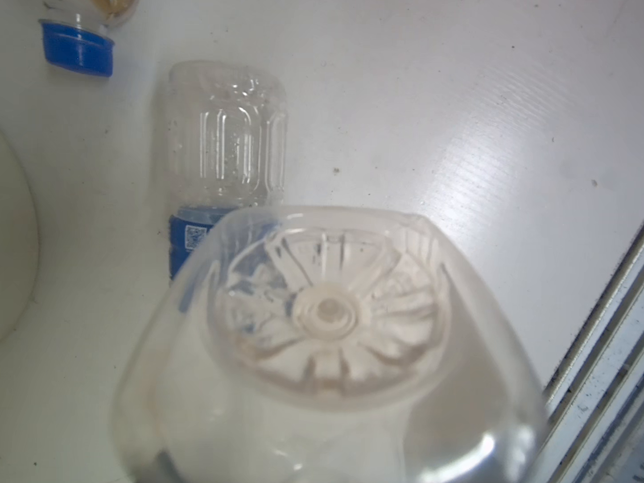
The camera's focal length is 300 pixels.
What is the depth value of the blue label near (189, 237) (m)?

I'd say 0.15 m.

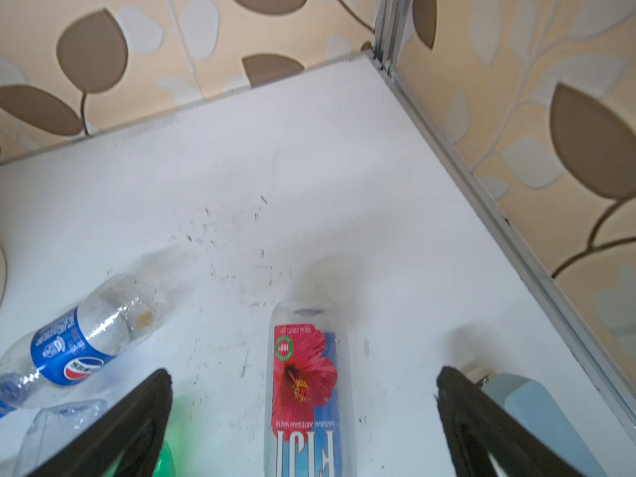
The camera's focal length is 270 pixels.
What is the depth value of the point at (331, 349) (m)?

I'd say 0.20 m.

